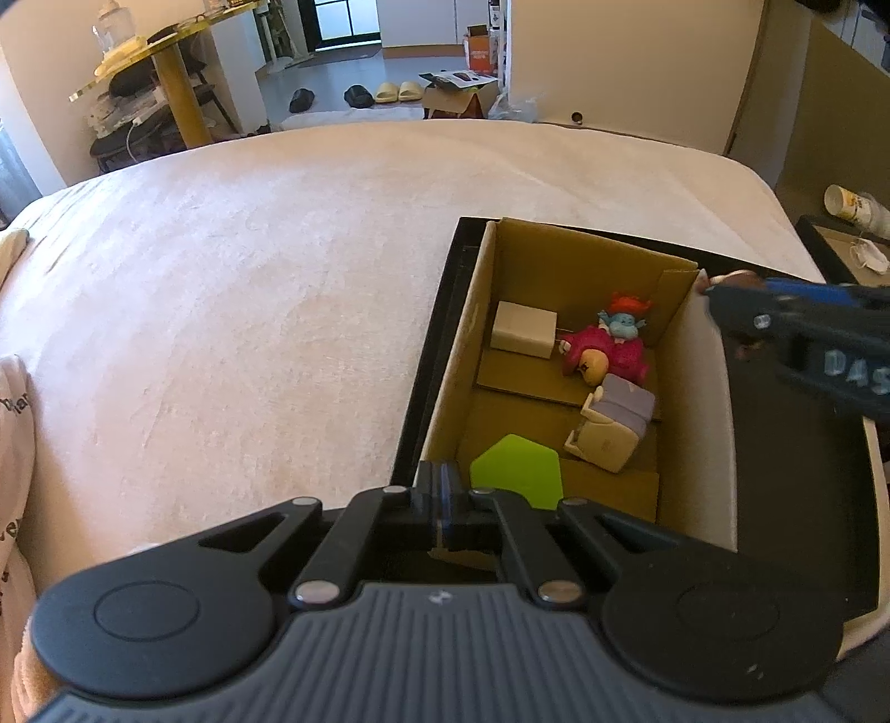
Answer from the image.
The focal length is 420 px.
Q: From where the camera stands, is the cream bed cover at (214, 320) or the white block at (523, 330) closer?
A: The white block
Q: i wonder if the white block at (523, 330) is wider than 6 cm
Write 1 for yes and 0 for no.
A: 0
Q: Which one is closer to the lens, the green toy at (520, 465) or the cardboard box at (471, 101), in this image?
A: The green toy
